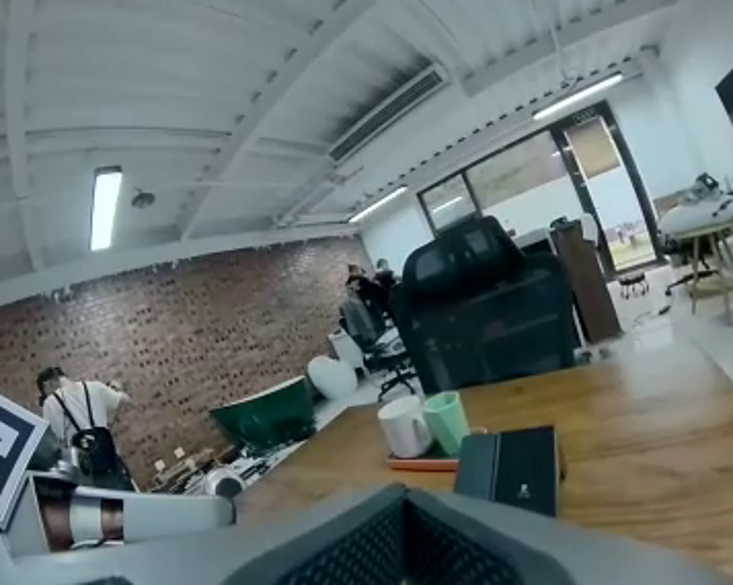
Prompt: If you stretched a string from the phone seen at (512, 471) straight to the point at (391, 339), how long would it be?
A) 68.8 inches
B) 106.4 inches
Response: B

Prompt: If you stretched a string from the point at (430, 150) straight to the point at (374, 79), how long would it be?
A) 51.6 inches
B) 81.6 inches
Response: B

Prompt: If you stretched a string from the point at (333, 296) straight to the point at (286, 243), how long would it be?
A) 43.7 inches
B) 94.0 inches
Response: A

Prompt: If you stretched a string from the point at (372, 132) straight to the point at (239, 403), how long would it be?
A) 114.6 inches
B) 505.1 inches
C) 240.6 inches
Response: A

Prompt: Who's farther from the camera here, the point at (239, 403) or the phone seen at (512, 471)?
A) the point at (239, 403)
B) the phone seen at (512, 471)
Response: A

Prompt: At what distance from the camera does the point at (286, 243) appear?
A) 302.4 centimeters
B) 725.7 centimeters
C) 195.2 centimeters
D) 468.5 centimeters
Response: D

